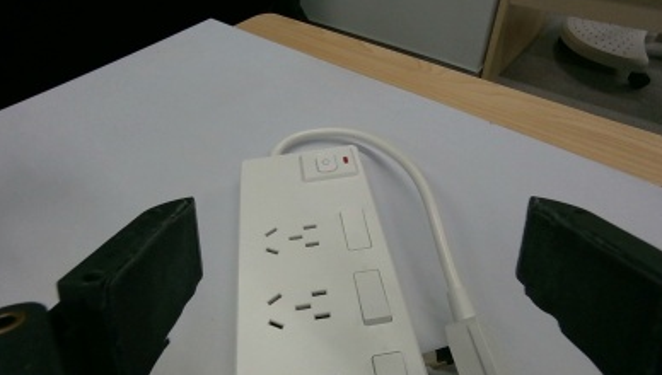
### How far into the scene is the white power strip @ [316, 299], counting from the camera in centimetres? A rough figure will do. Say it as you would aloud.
Nineteen centimetres.

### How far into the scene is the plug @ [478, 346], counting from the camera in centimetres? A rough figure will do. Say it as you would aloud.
Sixteen centimetres.

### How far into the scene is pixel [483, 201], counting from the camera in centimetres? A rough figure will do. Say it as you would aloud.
Twenty-six centimetres.

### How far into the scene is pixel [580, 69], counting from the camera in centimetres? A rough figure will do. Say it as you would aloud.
One hundred forty-eight centimetres.

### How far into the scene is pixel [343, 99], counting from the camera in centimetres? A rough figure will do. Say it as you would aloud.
Thirty-six centimetres.

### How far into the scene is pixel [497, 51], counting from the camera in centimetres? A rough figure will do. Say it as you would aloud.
One hundred thirty-two centimetres.

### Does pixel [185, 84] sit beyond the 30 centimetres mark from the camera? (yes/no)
Yes.

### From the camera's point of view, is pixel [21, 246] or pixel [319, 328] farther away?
Pixel [21, 246].

